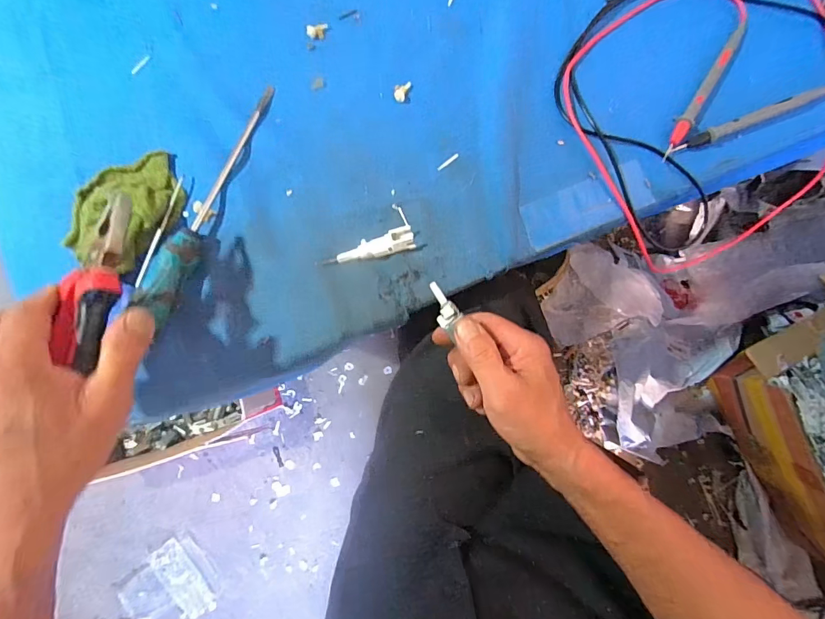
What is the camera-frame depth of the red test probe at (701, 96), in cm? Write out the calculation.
Edge pixels: (739, 20), (685, 147)
Real size across the view ≈ 12.0 cm
Size in the image = √((739 - 685)² + (147 - 20)²) = 138 px
Focal length ≈ 420 px
Depth = focal length × real size / size in the image = 420 × 12.0 / 138 = 36.5 cm
